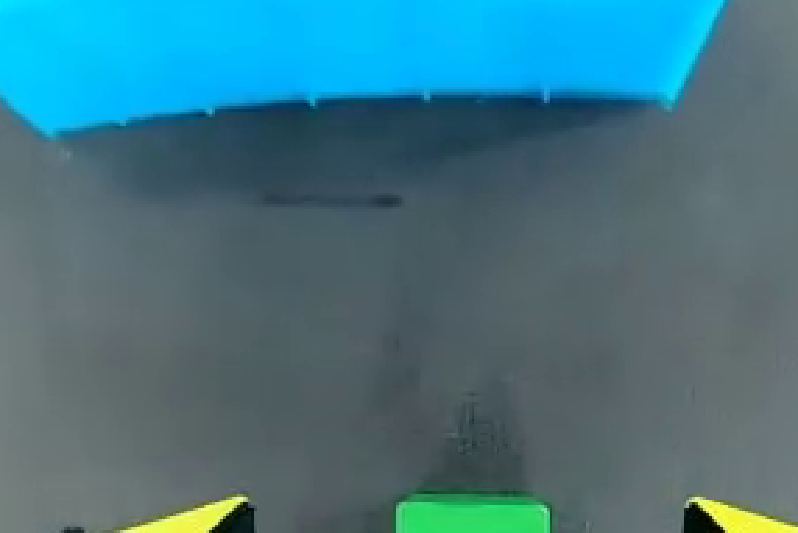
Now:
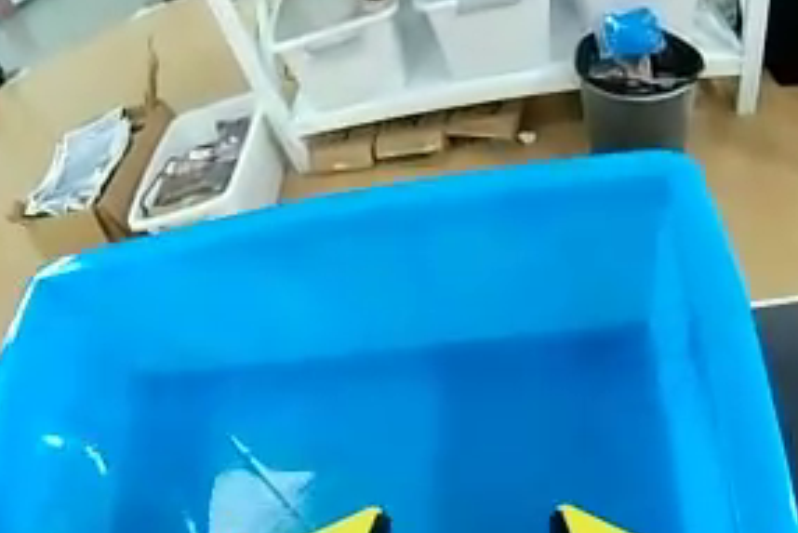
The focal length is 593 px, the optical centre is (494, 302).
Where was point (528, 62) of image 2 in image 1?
out of view
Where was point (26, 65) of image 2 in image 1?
out of view
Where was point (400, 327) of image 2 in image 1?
out of view
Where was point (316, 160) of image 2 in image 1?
out of view
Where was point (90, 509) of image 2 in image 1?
out of view
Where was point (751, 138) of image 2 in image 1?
out of view
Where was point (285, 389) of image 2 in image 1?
out of view
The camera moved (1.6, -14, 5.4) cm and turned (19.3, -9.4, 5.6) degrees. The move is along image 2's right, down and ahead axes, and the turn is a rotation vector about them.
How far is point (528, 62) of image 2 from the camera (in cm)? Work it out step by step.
In image 1: out of view, so can't triangulate
Depth: about 121.0 cm
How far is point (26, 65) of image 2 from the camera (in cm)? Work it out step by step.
In image 1: out of view, so can't triangulate
Depth: about 266.4 cm
